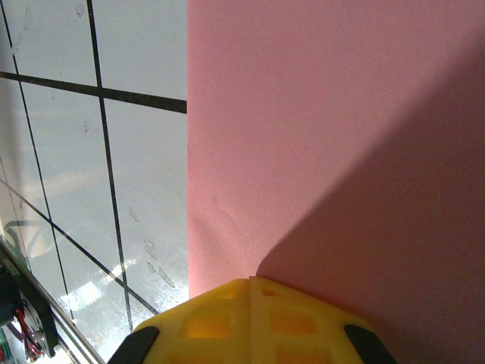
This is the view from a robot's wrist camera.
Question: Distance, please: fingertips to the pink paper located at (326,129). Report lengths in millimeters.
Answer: 57

